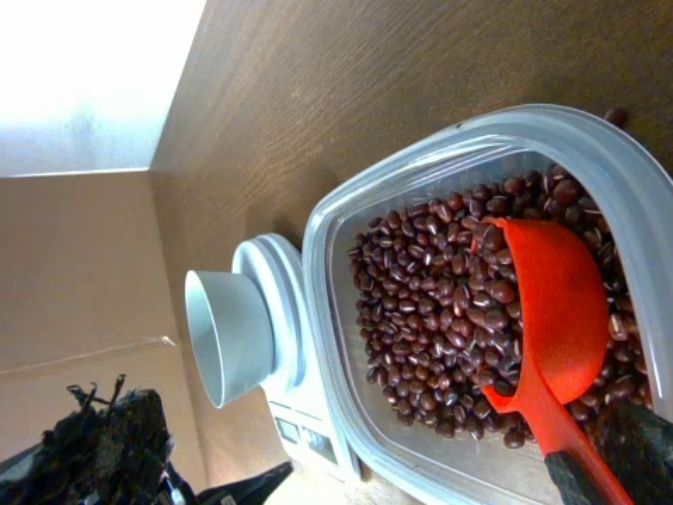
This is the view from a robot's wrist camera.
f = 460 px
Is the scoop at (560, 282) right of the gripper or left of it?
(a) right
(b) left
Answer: (a)
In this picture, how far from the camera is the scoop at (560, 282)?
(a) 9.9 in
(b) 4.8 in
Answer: (b)
